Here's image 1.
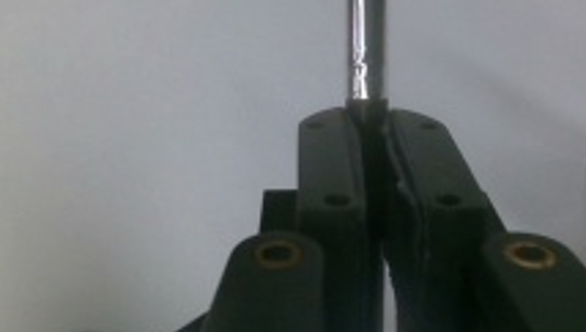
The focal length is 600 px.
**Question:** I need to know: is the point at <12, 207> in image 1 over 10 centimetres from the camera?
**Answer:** yes

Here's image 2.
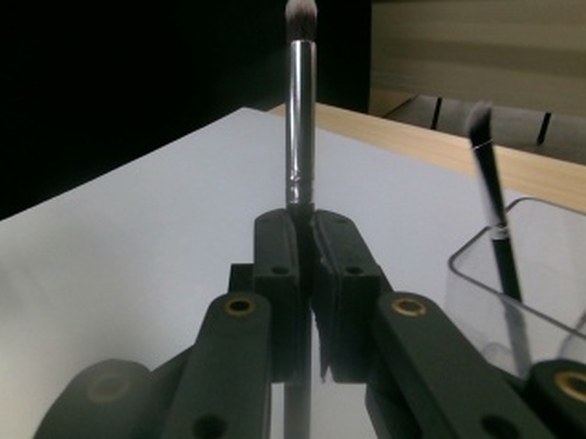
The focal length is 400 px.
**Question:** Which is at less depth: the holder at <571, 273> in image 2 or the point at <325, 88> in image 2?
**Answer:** holder at <571, 273> in image 2

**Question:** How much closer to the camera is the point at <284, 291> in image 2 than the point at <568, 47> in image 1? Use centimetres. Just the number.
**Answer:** 12.0

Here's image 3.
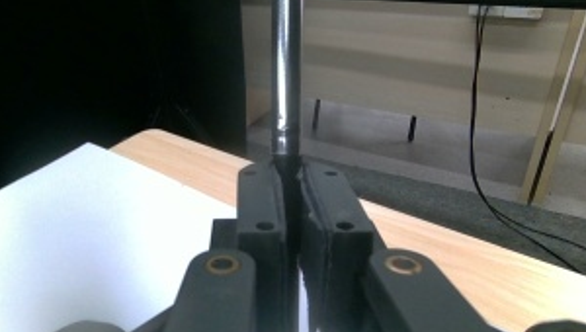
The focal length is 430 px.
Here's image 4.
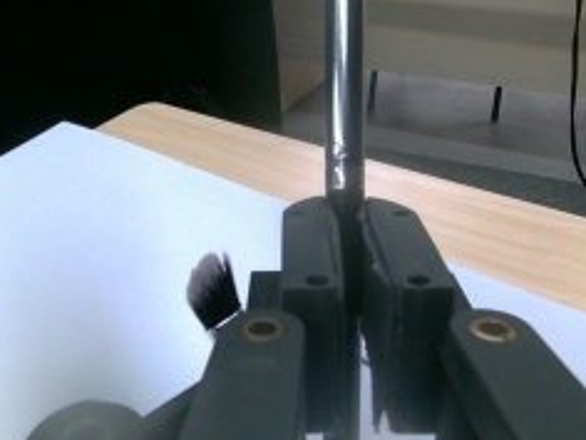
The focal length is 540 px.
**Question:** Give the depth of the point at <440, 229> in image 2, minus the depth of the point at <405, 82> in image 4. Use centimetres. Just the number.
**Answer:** -171.1

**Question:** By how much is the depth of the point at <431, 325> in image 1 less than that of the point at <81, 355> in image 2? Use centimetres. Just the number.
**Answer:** 19.3

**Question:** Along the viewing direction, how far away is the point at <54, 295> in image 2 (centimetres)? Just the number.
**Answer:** 32.5

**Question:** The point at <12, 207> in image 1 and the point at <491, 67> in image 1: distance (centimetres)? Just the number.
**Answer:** 17.0

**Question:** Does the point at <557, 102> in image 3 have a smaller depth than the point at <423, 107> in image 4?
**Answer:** yes

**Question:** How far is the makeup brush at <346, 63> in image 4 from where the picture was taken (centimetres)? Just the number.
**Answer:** 8.8

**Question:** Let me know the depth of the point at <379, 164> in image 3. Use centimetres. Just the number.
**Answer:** 169.7

